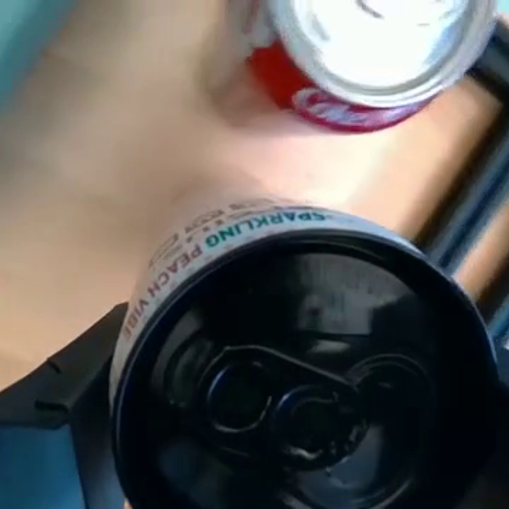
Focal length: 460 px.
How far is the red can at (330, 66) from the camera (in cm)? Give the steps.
Real size ≈ 5.5 cm
Endpoints: (248, 66), (470, 66)
Size in the image = 470 − 248 = 222 px
Depth = focal length × real size ÷ size in the image = 460 × 5.5 ÷ 222 = 11.4 cm
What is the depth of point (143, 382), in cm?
6.8
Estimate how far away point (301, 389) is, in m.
0.068
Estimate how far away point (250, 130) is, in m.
0.226
